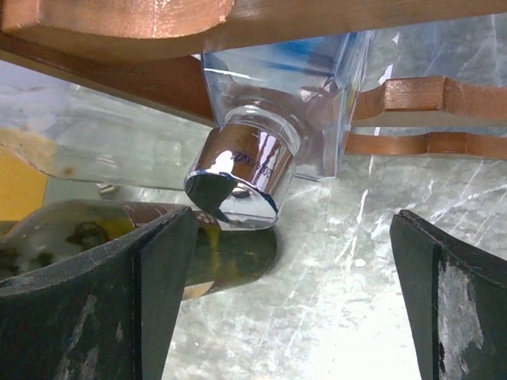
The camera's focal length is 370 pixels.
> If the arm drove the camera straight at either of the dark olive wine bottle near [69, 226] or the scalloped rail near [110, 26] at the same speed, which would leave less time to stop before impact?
The scalloped rail
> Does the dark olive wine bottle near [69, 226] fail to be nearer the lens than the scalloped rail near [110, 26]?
Yes
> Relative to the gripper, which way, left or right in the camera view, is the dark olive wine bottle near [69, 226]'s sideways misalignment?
Left
